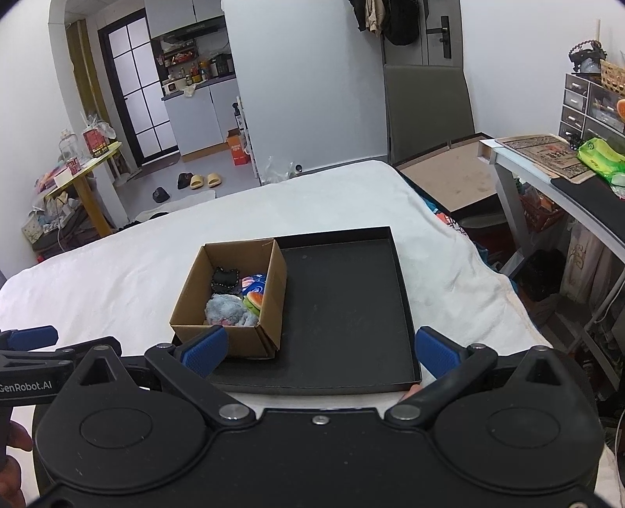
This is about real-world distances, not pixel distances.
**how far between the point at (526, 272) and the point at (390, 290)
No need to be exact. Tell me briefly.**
Straight line: 538 millimetres.

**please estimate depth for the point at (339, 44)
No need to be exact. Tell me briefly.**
Maybe 1366 millimetres.

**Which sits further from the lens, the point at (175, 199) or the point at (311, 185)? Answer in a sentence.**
The point at (175, 199) is more distant.

